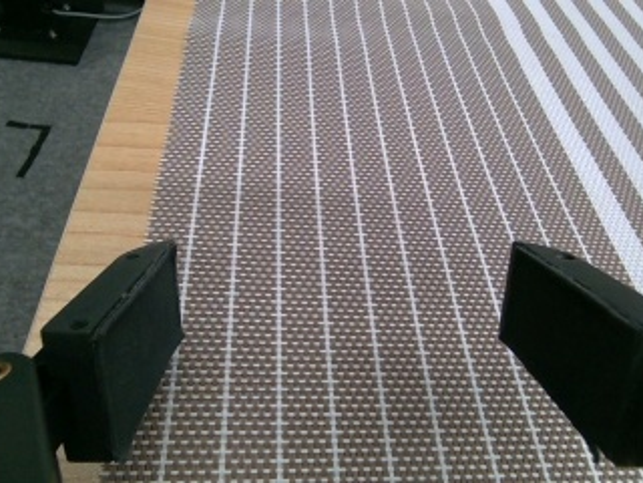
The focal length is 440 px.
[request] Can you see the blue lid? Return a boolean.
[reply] False
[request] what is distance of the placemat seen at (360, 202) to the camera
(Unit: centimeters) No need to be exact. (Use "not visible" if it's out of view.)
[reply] 14 cm
